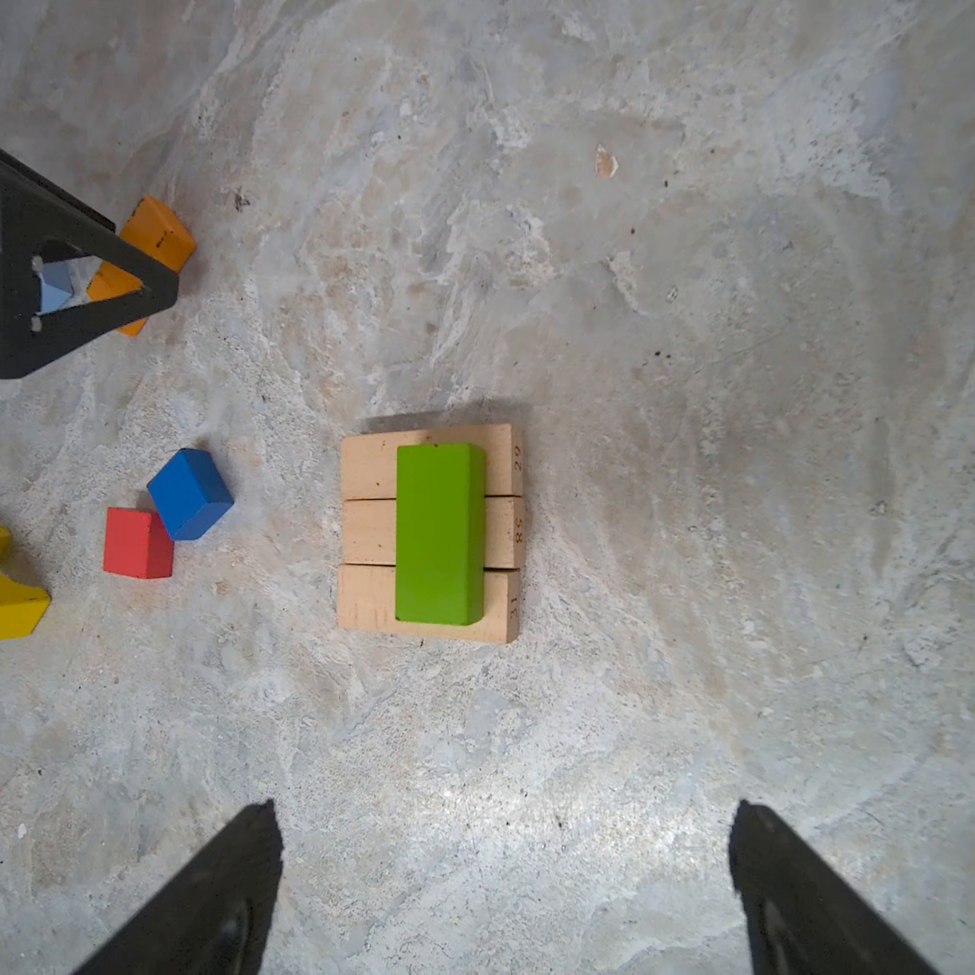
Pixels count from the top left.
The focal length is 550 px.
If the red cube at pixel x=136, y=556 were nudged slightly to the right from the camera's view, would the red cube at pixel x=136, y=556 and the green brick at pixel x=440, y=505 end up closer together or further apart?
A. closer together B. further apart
A
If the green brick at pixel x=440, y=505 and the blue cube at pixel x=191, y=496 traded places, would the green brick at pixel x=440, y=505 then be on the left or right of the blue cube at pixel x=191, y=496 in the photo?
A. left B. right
A
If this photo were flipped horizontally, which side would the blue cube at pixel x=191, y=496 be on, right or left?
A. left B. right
B
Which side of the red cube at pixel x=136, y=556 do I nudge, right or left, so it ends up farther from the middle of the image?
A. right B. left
A
